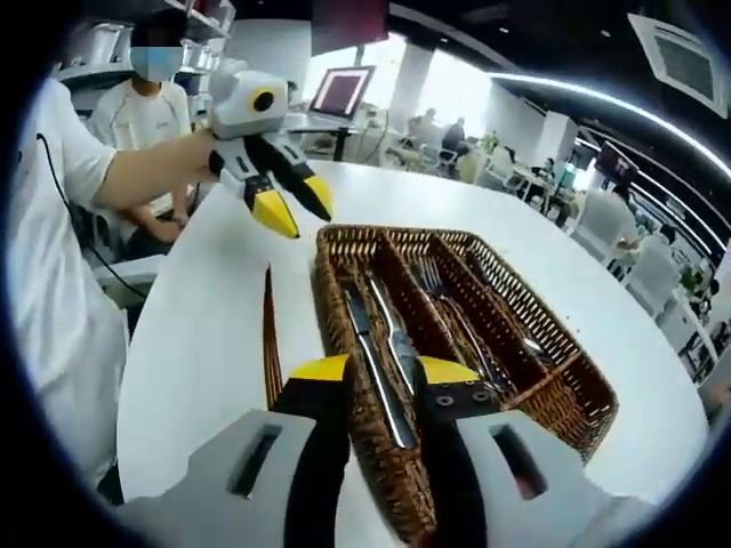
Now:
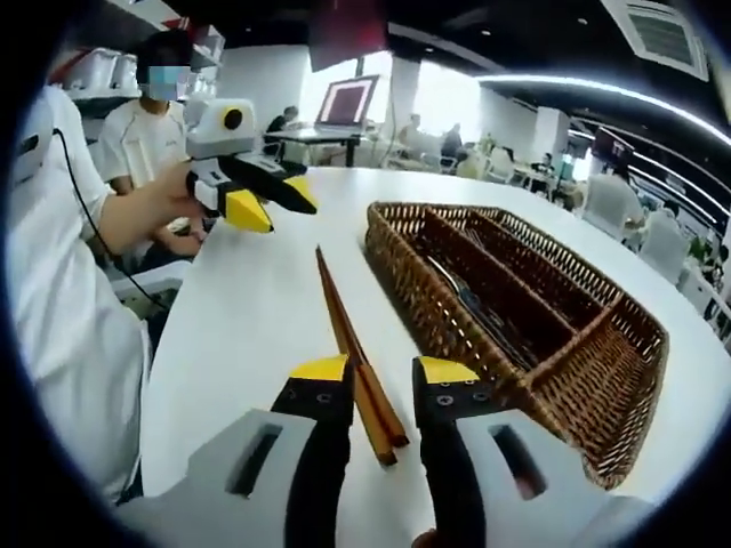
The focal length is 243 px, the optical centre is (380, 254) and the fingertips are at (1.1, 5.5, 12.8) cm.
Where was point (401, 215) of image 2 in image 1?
[356, 237]
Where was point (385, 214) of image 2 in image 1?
[338, 236]
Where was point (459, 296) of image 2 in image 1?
[390, 339]
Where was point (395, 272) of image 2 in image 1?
[328, 307]
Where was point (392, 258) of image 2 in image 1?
[326, 293]
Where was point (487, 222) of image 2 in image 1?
[448, 251]
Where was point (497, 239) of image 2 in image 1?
[455, 272]
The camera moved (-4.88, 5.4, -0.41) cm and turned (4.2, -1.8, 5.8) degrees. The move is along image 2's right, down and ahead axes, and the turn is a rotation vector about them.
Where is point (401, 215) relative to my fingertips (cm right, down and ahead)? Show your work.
In image 1: (356, 237)
Lens distortion: small
Without the rotation = (356, 237) rotated by (-4.2, 1.8, -5.8) degrees = (363, 257)
Disparity in y = 257 − 215 = 42 px
Pixels from centre = 257 − 254 = 3 px
Depth = (focal length × move down − pixels from centre × move ahead) / disparity = (243 × 5.4 − 3 × (-0.41)) / 42 = (1312.2 − (-1.23)) / 42 = 1313.43 / 42 = 31.3 cm
Right of the camera = (x − centre x) × depth / focal length = (401 − 380) × 31.3 / 243 = 2.7 cm
Down from the camera = (y − centre y) × depth / focal length = (215 − 254) × 31.3 / 243 = -5.0 cm
From the fingertips = (right, down, depth) − fingertips = (2.7, -5.0, 31.3) − (1.1, 5.5, 12.8) = (1.6, -10.5, 18.5) cm
Between the fingers? no
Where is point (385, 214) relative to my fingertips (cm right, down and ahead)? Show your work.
In image 1: (338, 236)
Lens distortion: small
Without the rotation = (338, 236) rotated by (-4.2, 1.8, -5.8) degrees = (345, 258)
Disparity in y = 258 − 214 = 44 px
Pixels from centre = 258 − 254 = 4 px
Depth = (focal length × move down − pixels from centre × move ahead) / disparity = (243 × 5.4 − 4 × (-0.41)) / 44 = (1312.2 − (-1.64)) / 44 = 1313.84 / 44 = 29.9 cm
Right of the camera = (x − centre x) × depth / focal length = (385 − 380) × 29.9 / 243 = 0.6 cm
Down from the camera = (y − centre y) × depth / focal length = (214 − 254) × 29.9 / 243 = -4.9 cm
From the fingertips = (right, down, depth) − fingertips = (0.6, -4.9, 29.9) − (1.1, 5.5, 12.8) = (-0.5, -10.4, 17.1) cm
Between the fingers? no
